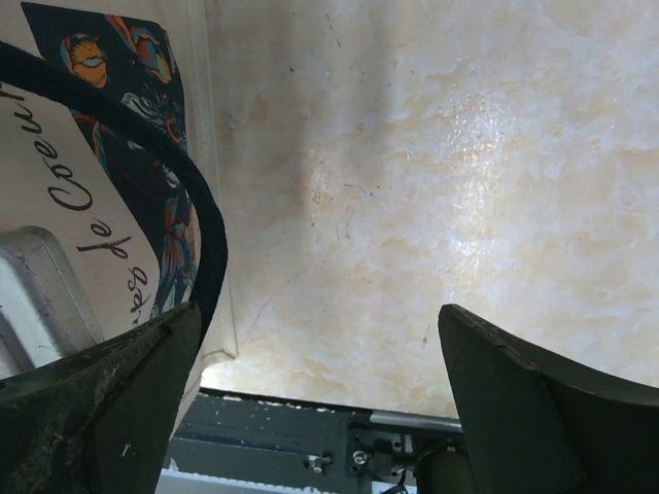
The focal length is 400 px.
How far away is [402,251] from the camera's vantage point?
33.2cm

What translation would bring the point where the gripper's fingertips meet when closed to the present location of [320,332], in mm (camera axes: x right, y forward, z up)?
(-4, 224, -56)

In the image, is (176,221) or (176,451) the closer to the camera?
(176,221)

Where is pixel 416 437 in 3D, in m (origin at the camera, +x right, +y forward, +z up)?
(0.086, 0.397, -0.186)

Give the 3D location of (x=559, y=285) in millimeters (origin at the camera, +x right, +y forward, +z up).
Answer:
(186, 323, -28)

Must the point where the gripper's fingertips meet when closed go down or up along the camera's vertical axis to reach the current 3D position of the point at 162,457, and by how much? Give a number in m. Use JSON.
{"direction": "down", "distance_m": 0.040}

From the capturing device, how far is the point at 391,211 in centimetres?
32.0

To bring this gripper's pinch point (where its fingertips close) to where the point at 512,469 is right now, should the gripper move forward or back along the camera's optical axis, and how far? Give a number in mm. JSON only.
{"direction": "back", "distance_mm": 57}

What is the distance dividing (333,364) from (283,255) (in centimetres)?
11.8

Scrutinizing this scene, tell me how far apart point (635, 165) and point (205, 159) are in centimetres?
31.8

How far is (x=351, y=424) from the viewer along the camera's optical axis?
1.329 feet

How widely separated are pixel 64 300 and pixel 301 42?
0.233 m

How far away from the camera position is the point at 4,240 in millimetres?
120

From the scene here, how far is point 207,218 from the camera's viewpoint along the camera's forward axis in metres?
0.217

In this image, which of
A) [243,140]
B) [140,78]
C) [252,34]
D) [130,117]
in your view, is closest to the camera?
[130,117]

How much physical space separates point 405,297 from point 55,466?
30.0cm

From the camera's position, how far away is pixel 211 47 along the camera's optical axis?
0.961 ft

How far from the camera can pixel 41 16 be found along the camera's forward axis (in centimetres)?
16.7

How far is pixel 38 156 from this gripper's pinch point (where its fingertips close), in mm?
119

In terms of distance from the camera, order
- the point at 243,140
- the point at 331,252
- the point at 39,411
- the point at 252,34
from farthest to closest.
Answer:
the point at 331,252 > the point at 243,140 > the point at 252,34 > the point at 39,411

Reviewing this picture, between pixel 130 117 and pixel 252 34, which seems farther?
pixel 252 34

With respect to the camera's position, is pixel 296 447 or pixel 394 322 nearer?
pixel 394 322

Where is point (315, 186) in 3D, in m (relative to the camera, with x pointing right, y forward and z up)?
(-0.011, 0.321, 0.051)

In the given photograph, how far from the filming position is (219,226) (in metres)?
0.227

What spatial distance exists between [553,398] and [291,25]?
0.934ft

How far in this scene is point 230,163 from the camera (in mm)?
324

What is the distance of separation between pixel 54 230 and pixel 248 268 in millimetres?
215
